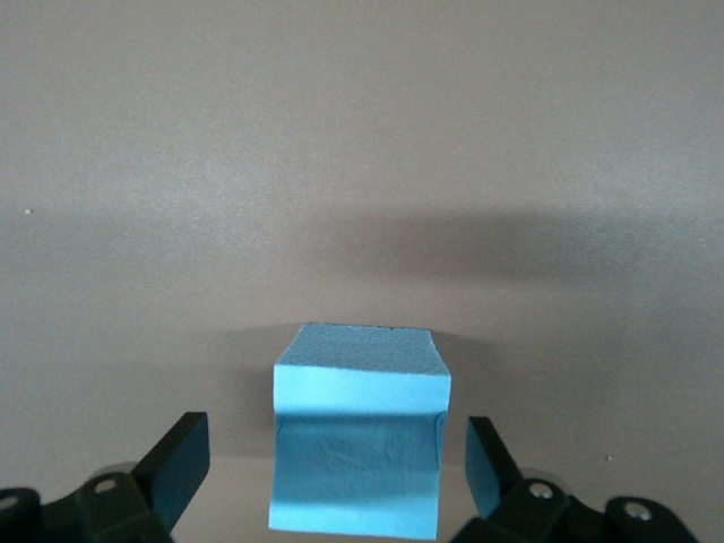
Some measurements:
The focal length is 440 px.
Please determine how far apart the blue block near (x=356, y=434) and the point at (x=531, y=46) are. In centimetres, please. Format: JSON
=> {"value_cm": 17.5}
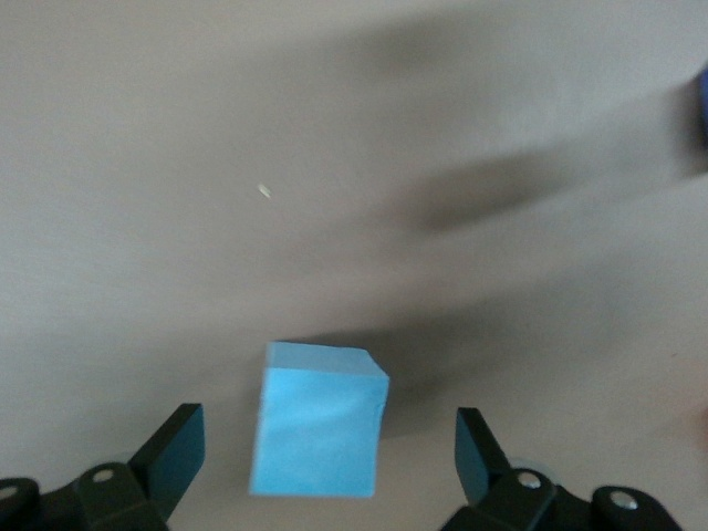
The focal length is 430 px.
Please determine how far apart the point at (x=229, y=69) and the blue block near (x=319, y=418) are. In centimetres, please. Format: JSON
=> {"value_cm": 19.6}
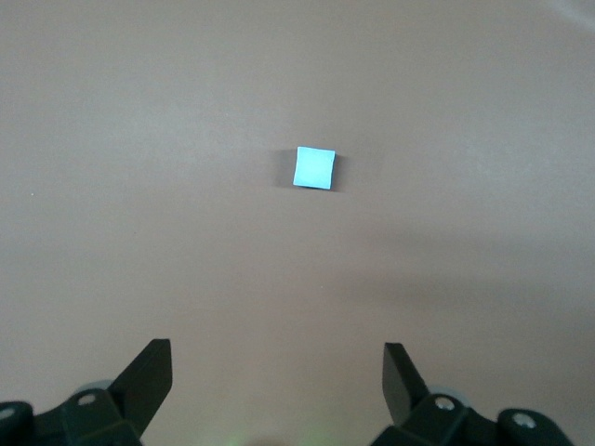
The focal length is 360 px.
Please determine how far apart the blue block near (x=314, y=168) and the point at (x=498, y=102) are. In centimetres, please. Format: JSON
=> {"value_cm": 34.3}
